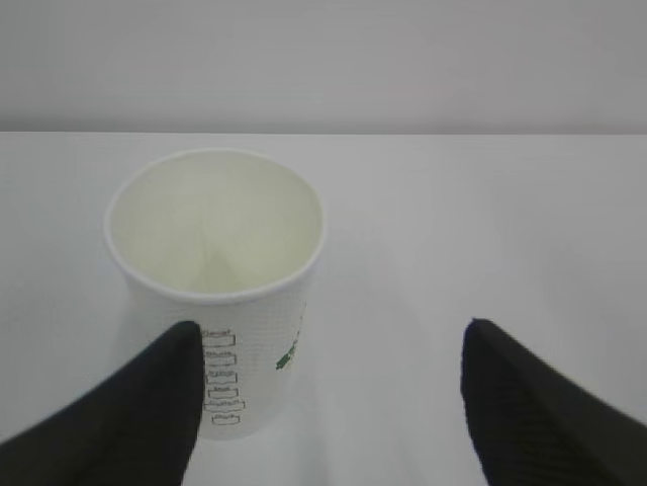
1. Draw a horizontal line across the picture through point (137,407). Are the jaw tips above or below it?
above
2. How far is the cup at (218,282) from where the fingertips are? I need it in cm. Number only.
15.1
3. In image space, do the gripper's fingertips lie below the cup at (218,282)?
yes
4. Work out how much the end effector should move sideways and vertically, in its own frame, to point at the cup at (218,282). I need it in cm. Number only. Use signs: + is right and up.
(-5.8, -4.8)
